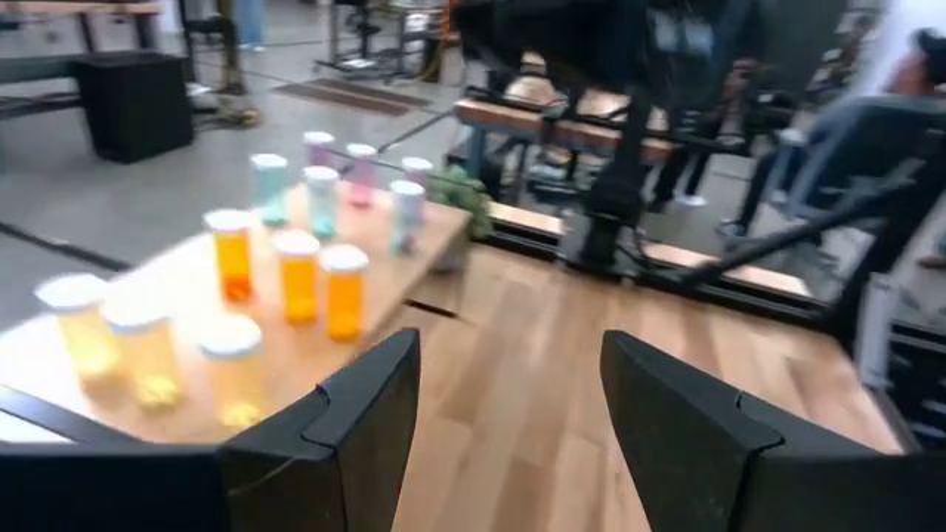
Prompt: what's the forward distance to the white cap at (70, 293) from the fingertips along the gripper's pointing direction
A. 12.3 cm
B. 8.4 cm
Response: A. 12.3 cm

Prompt: Which way should I jog the tool to line it up with the white cap at (70, 293), left or right?
A. left
B. right
Response: A. left

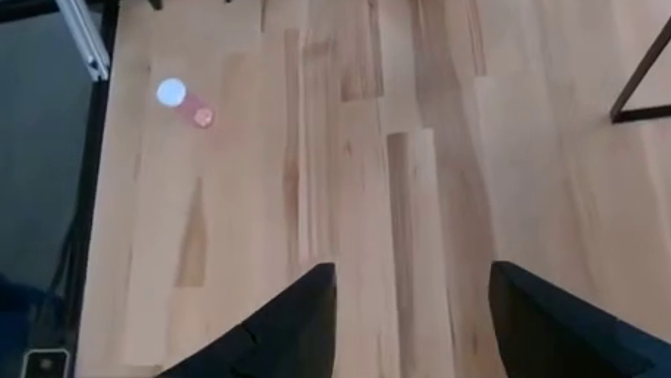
Prompt: what's the forward distance to the pink bottle at (172, 94) from the fingertips along the gripper's pointing direction
A. 17.7 cm
B. 8.9 cm
C. 35.1 cm
Response: C. 35.1 cm

Prompt: Which way should I jog the tool to line it up with the pink bottle at (172, 94), left or right?
A. right
B. left
Response: B. left

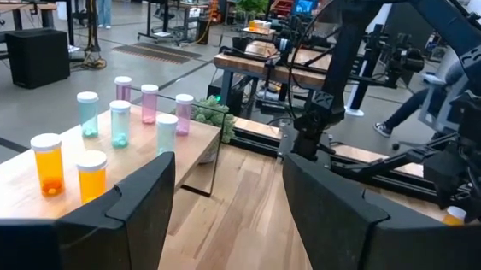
Prompt: what's the forward distance to the yellow medicine bottle at (45, 142) from the fingertips along the gripper's pointing direction
A. 22.3 cm
B. 14.5 cm
Response: B. 14.5 cm

Prompt: Which way should I jog the tool to line it up with the cap at (86, 97), left or right?
A. right
B. left
Response: B. left

